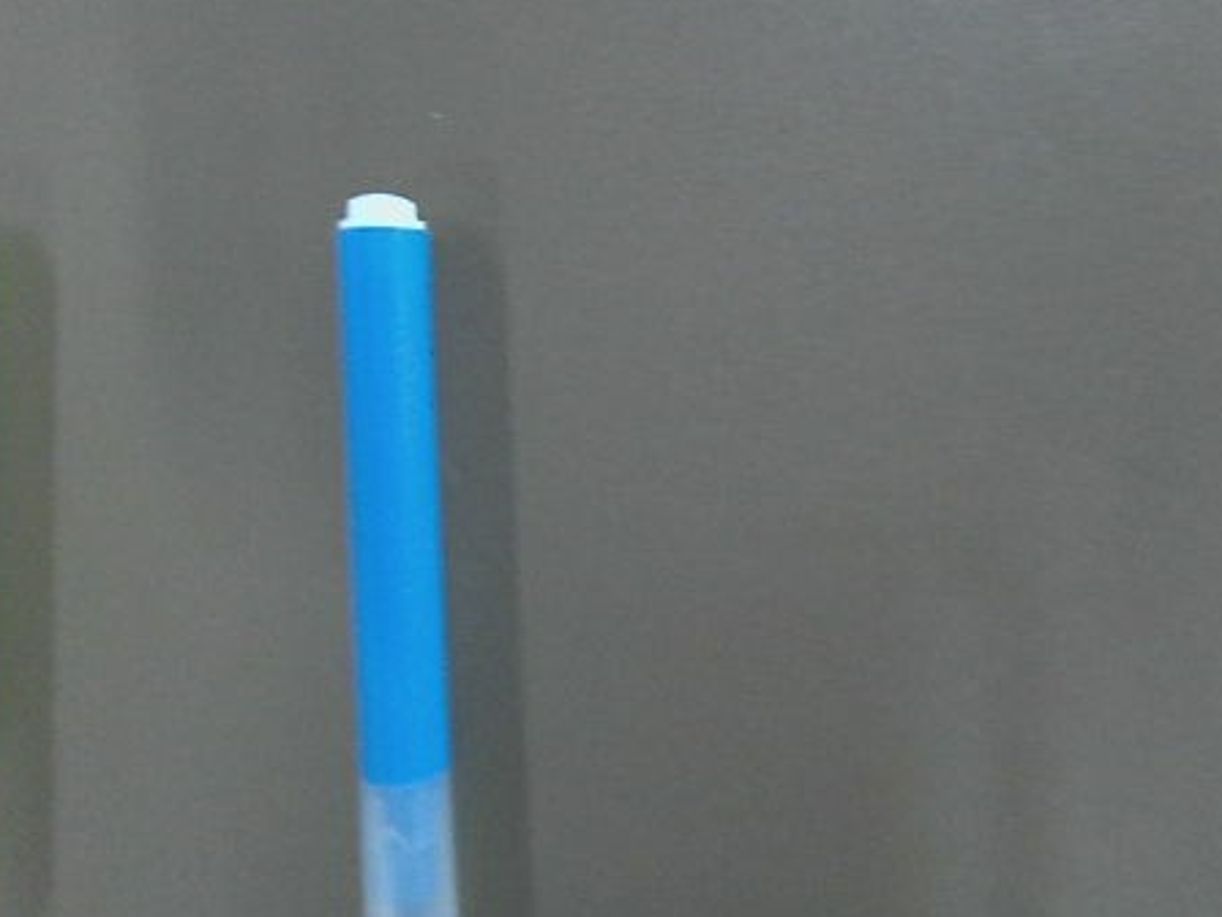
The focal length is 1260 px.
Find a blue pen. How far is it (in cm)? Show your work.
Position in the image: (380, 244)
Opposite edges: (354, 569), (443, 566)
Size in pixels = √((443 − 354)² + (569 − 566)²) = 89 px
True size ≈ 1.3 cm
Distance = focal length × true size ÷ size in pixels = 1260 × 1.3 ÷ 89 = 18.4 cm
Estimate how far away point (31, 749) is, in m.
0.206
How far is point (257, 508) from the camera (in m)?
0.207
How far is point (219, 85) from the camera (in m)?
0.213
